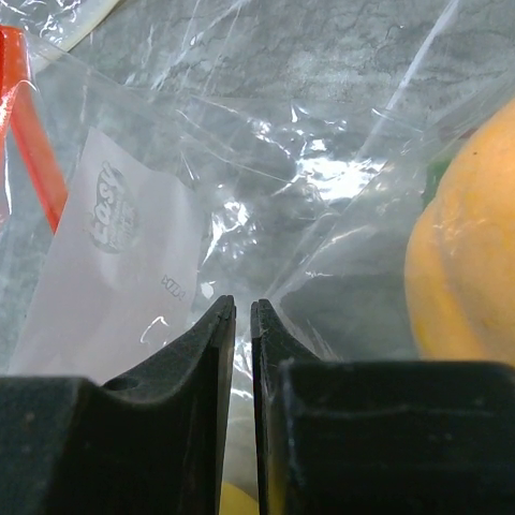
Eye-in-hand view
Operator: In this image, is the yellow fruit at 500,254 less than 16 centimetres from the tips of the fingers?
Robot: yes
